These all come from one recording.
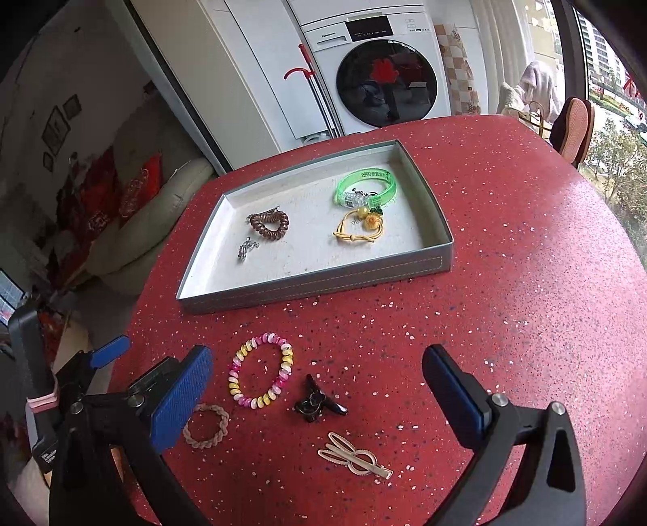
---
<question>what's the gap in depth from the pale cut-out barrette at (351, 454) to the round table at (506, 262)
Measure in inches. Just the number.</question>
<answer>1.5</answer>
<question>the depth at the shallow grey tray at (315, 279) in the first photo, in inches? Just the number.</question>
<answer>8.3</answer>
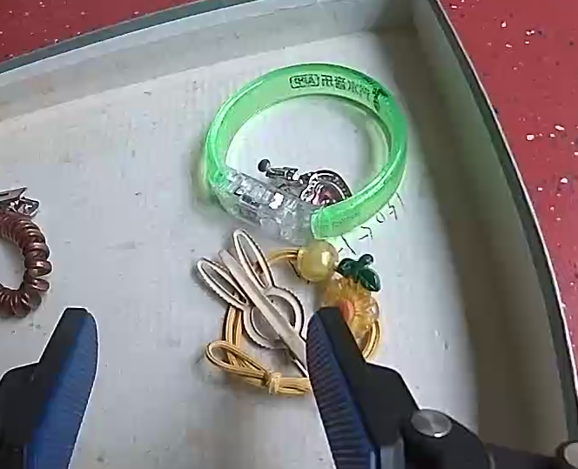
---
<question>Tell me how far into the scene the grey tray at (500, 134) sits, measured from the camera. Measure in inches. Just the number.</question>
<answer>6.1</answer>
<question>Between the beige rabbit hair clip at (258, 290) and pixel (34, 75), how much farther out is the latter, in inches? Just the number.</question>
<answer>2.3</answer>
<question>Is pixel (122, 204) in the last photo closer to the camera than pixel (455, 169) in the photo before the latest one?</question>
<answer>yes</answer>
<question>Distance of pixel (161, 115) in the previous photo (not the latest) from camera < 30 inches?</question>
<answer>no</answer>
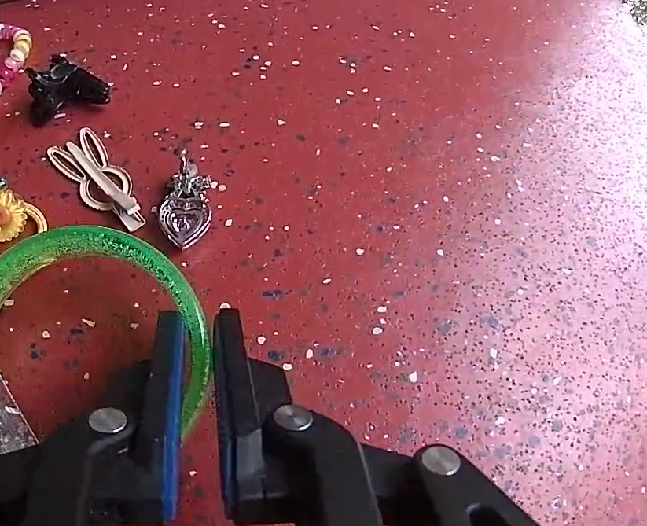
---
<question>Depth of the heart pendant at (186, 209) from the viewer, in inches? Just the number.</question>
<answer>6.4</answer>
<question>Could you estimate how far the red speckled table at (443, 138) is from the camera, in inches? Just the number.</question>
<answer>7.9</answer>
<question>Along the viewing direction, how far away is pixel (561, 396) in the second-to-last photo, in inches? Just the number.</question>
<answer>4.9</answer>
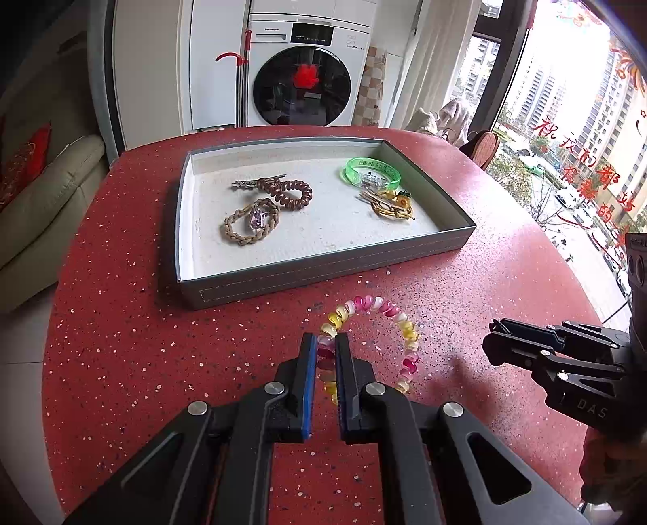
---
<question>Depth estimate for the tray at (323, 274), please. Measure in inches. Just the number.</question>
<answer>7.8</answer>
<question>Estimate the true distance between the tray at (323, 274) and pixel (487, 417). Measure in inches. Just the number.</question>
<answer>7.3</answer>
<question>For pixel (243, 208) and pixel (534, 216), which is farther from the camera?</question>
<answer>pixel (534, 216)</answer>
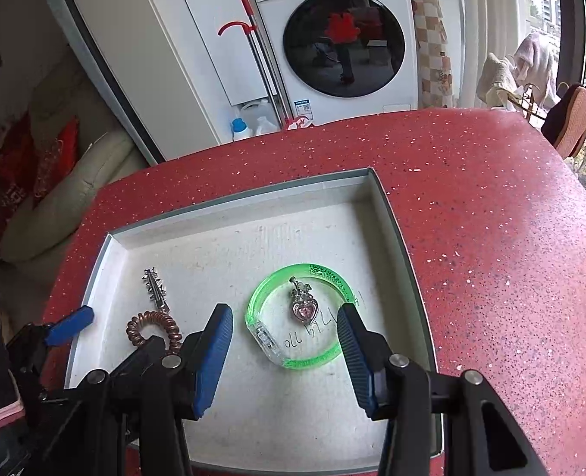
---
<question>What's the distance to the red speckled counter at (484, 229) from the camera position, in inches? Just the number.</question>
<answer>7.4</answer>
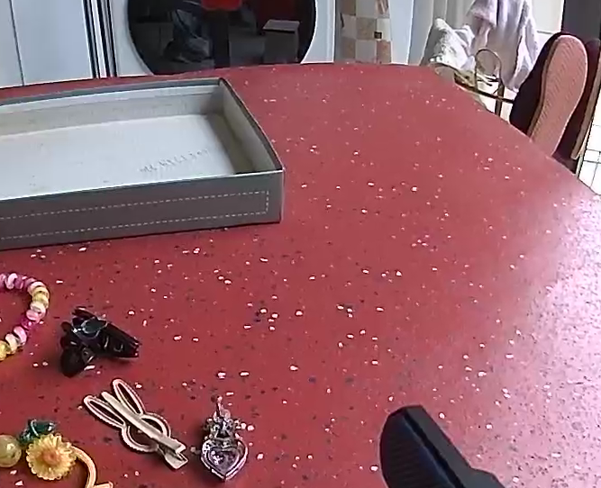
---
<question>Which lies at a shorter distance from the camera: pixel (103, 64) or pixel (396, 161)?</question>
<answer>pixel (396, 161)</answer>
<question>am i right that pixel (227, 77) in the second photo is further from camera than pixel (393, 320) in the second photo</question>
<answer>yes</answer>
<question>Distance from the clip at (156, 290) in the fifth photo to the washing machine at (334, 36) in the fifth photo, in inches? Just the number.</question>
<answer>42.1</answer>
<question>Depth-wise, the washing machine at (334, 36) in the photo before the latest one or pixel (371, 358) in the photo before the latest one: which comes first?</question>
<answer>pixel (371, 358) in the photo before the latest one</answer>
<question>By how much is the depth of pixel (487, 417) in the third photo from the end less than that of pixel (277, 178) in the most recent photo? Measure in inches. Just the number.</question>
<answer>7.7</answer>
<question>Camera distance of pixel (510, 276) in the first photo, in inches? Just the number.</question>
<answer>6.8</answer>
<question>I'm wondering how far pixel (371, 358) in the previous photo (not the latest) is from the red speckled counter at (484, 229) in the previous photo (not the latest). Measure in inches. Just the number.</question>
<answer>7.3</answer>
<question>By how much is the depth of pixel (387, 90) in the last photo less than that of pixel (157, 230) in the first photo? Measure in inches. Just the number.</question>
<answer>11.8</answer>
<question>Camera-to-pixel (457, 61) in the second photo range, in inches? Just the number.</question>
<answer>7.1</answer>
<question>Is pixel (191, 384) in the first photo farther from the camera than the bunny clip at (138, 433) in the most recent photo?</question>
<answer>no</answer>
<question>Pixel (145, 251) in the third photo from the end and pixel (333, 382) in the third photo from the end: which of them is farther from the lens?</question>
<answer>pixel (145, 251) in the third photo from the end</answer>
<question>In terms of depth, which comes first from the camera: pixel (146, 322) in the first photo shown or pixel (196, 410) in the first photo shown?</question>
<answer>pixel (196, 410) in the first photo shown</answer>
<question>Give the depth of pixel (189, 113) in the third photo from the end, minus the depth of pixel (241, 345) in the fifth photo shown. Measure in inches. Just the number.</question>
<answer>27.7</answer>
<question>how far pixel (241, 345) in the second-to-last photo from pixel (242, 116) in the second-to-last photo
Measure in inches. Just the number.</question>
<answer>46.5</answer>
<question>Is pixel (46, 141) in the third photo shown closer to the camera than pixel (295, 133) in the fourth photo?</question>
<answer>yes</answer>
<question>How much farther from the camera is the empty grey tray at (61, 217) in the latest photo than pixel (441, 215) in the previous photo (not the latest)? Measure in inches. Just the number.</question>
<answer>4.0</answer>
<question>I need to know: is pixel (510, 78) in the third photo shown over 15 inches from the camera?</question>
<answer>no</answer>
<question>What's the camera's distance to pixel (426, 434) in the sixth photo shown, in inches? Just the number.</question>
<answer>3.9</answer>
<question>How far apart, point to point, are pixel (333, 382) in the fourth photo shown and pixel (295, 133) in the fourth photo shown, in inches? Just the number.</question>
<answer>16.8</answer>
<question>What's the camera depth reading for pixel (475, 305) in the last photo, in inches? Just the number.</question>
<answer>12.1</answer>
